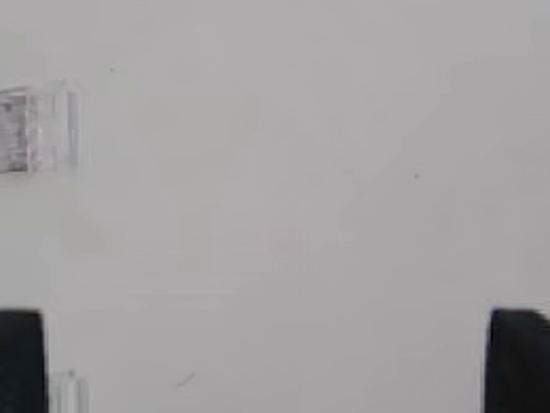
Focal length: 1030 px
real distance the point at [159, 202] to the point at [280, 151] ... 5.1 centimeters
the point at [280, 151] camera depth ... 39.5 centimeters
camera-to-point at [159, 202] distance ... 38.0 centimeters
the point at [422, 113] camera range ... 40.8 centimeters
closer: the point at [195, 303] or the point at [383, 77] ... the point at [195, 303]
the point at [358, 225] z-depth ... 37.6 centimeters
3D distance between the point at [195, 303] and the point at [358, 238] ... 6.4 centimeters
